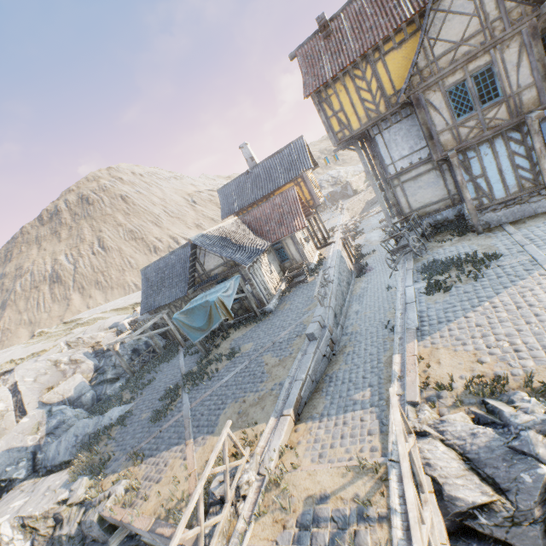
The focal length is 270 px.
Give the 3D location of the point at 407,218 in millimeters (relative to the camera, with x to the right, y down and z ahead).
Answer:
(7960, -3209, 16172)

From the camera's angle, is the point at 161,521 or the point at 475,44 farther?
the point at 475,44

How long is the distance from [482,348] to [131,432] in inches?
549

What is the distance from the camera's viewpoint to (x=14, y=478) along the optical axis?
40.7 ft

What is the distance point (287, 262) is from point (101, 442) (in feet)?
50.7

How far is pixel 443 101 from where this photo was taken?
11.5 m

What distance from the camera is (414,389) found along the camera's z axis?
6750 mm

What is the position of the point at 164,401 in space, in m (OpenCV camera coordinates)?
(-5.39, 6.36, 13.52)

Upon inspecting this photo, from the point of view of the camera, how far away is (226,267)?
17.6m

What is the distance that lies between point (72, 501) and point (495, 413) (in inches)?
520

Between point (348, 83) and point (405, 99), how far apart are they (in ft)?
12.0

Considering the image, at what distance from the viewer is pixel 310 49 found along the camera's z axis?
1544 centimetres

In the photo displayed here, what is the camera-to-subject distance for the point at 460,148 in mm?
11914

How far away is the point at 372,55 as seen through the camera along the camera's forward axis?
43.0ft

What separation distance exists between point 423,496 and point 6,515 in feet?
45.4

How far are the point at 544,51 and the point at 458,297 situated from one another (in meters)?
10.2

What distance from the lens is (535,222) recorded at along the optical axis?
11.3 meters

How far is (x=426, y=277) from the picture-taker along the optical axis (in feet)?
36.8

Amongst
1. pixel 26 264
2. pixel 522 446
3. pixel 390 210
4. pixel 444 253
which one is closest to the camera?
pixel 522 446

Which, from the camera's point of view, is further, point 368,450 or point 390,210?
point 390,210

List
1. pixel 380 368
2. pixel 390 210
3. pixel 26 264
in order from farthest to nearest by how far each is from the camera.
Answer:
pixel 26 264, pixel 390 210, pixel 380 368

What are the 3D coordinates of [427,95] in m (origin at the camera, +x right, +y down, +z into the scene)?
(6.62, -7.61, 11.68)
